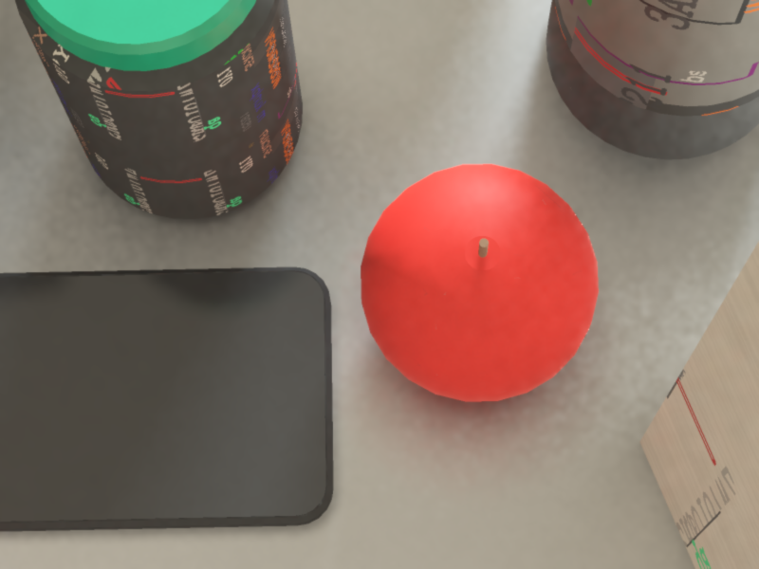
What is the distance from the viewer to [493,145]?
0.634m

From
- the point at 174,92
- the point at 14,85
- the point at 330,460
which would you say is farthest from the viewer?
the point at 14,85

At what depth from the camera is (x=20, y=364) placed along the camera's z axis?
610mm

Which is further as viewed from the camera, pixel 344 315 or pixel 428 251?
pixel 344 315

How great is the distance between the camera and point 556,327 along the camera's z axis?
566 mm

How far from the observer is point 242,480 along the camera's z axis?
0.600 m

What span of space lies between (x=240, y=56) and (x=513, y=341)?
4.37 inches

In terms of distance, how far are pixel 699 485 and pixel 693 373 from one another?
54 mm

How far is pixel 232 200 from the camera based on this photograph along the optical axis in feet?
2.019

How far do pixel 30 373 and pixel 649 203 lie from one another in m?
0.194

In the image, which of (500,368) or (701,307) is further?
(701,307)

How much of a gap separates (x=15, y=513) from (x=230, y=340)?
0.080 m

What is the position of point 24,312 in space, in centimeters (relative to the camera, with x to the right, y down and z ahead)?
(-10.6, 0.8, 61.4)

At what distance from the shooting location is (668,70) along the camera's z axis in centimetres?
56.2

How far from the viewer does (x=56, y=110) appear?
639 mm

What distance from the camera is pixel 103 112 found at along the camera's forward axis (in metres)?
0.538

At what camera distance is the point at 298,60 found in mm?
642

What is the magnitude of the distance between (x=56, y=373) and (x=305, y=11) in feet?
0.455

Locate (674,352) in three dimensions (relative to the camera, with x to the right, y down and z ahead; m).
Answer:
(0.088, 0.020, 0.616)

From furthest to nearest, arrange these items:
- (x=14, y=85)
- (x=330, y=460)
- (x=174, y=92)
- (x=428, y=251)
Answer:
(x=14, y=85) > (x=330, y=460) > (x=428, y=251) > (x=174, y=92)

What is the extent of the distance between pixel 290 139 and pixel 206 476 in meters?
0.104

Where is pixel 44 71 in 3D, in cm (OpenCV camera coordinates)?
(-10.5, -6.7, 64.2)
